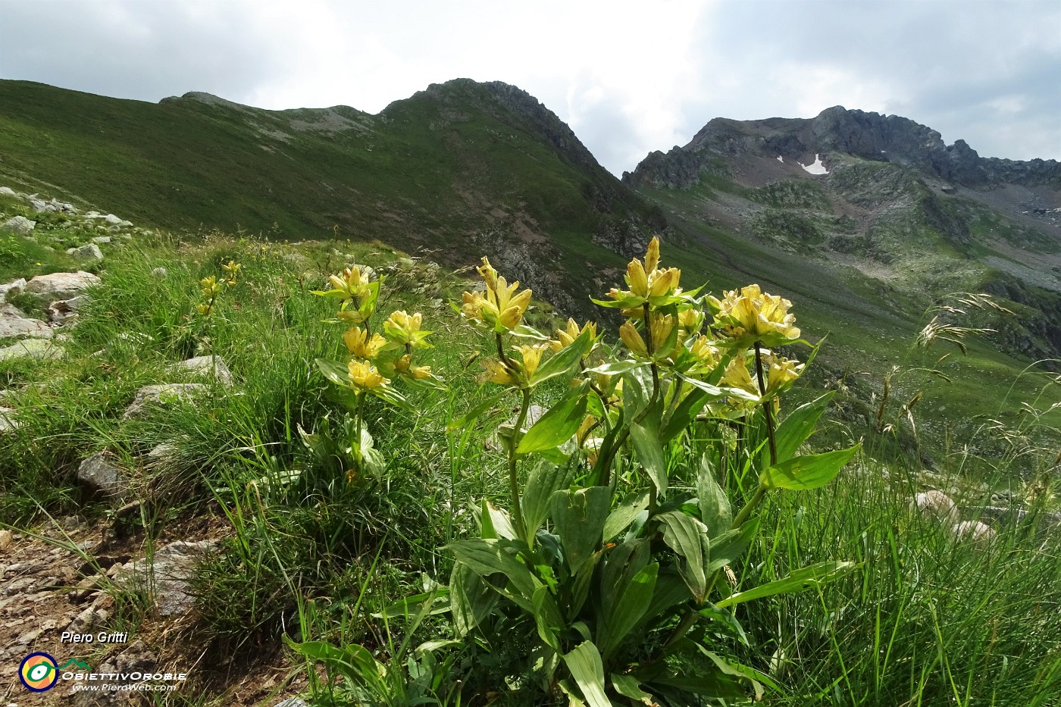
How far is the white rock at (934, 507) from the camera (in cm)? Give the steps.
Edges: (915, 495), (959, 514)
Real span ≈ 19.9 cm
Span in the image = √((959 − 915)² + (514 − 495)²) = 48 px
Focal length ≈ 510 px
Distance from the camera = focal length × real span ÷ span in the image = 510 × 19.9 ÷ 48 = 211.4 cm
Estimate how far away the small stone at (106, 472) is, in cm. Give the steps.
Edges: (81, 462), (128, 488)
Real span ≈ 27.5 cm
Span in the image = √((128 − 81)² + (488 − 462)²) = 54 px
Distance from the camera = focal length × real span ÷ span in the image = 510 × 27.5 ÷ 54 = 259.7 cm
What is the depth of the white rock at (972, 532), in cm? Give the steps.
Edges: (949, 531), (995, 531)
Real span ≈ 17.0 cm
Span in the image = 995 − 949 = 46 px
Distance from the camera = focal length × real span ÷ span in the image = 510 × 17.0 ÷ 46 = 188.5 cm
